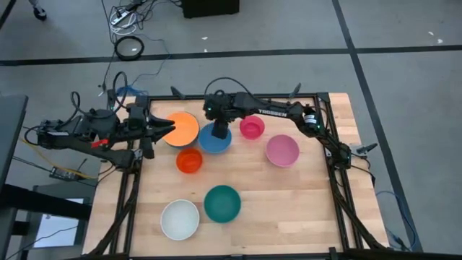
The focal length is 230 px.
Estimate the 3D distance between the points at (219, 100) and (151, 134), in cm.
25.9
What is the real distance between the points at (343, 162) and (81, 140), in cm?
91.1
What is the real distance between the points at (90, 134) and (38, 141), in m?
0.279
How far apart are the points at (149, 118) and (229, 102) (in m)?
0.268
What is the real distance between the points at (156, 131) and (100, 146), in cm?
34.8
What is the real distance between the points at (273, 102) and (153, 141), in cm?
39.4
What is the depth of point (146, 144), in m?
0.626
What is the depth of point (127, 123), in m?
0.667
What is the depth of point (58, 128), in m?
0.675
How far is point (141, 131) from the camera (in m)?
0.653
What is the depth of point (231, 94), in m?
0.806
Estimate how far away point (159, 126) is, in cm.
72.5
